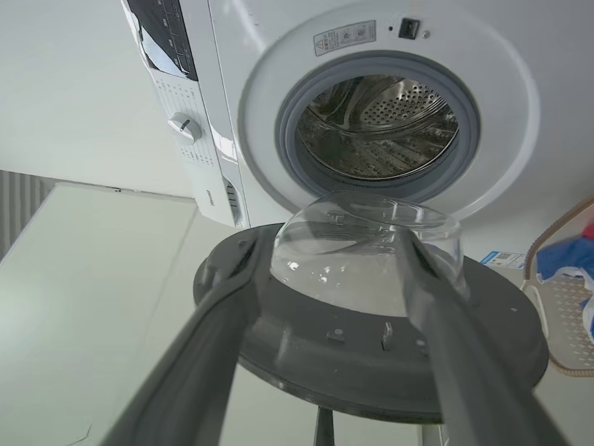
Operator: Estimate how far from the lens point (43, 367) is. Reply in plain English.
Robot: The distance from the camera to point (43, 367) is 39.4 inches.
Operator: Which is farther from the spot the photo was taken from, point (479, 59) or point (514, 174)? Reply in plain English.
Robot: Out of point (479, 59) and point (514, 174), the one further from the camera is point (514, 174).
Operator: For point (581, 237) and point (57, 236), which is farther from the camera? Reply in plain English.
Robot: Between point (581, 237) and point (57, 236), the greater distance from the camera belongs to point (57, 236).
